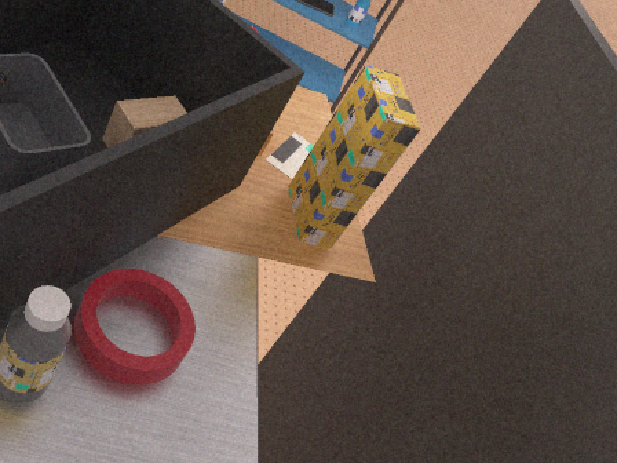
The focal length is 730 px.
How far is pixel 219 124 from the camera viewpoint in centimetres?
63.8

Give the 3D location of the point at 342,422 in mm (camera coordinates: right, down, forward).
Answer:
(50, 296, 1182)

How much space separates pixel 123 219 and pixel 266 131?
20.9 centimetres

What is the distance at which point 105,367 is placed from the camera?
59.0 cm

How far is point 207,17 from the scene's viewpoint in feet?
2.439

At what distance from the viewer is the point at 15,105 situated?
739 mm

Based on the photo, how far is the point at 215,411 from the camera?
62.7cm

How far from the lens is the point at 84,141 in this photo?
65.8 centimetres

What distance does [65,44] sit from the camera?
848mm

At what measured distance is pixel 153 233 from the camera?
2.326 feet

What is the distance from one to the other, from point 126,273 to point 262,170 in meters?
0.274

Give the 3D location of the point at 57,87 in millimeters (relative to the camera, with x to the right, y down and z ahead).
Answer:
(-249, -143, 691)

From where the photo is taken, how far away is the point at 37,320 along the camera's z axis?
0.488 meters

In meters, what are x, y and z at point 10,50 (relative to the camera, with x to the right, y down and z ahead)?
(-0.341, -0.207, 0.787)
